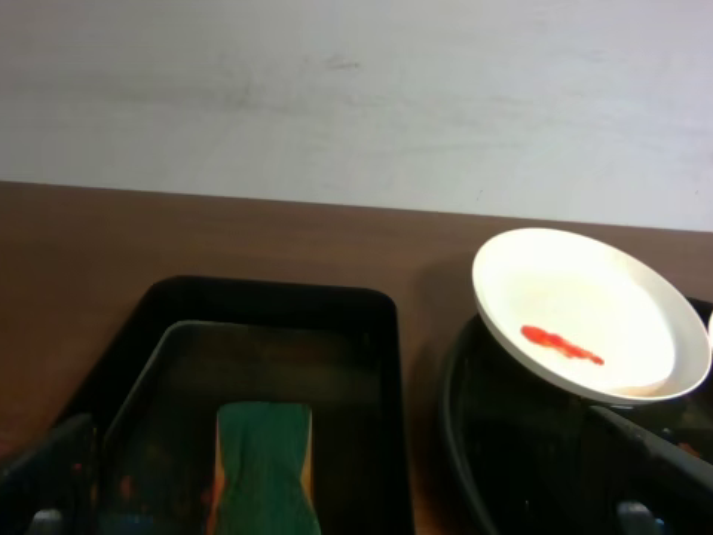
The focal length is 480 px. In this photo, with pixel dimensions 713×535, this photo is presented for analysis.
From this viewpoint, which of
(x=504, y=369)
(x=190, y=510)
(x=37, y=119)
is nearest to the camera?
(x=190, y=510)

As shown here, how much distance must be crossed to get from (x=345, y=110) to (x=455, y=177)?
157 millimetres

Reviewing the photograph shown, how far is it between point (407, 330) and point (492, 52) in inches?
13.03

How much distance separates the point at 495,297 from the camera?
393 mm

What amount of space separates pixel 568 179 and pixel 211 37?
0.450 m

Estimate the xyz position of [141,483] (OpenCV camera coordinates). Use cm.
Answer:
(-11.9, 12.0, 26.3)

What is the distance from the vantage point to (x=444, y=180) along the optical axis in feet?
1.976

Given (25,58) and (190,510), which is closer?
(190,510)

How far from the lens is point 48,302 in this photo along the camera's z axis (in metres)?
0.402

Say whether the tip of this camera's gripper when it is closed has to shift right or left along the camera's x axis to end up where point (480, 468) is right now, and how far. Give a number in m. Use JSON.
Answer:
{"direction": "right", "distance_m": 0.077}

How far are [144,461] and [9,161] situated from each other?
52.5 centimetres

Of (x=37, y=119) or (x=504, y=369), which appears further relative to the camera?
(x=37, y=119)

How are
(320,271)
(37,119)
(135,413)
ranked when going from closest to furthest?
(135,413)
(320,271)
(37,119)

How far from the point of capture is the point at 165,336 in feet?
1.214

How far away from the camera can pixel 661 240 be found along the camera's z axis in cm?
60.2

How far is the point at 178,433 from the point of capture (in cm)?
29.4

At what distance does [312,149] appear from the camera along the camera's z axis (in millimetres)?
587

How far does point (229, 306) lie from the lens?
382 millimetres

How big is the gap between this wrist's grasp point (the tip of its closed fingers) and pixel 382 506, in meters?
0.194

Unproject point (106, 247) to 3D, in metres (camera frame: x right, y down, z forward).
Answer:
(-0.258, -0.021, 0.488)

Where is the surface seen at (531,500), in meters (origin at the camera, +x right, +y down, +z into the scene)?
(0.098, 0.130, 0.270)

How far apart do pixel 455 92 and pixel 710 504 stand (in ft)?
1.784

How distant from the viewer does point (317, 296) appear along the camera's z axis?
1.234ft

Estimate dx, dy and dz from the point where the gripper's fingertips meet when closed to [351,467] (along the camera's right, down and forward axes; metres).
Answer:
(0.000, 0.084, 0.188)

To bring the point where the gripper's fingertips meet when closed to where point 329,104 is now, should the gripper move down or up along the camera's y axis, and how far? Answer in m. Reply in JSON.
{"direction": "up", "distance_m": 0.223}

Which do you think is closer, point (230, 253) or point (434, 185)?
point (230, 253)

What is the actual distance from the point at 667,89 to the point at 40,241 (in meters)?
0.701
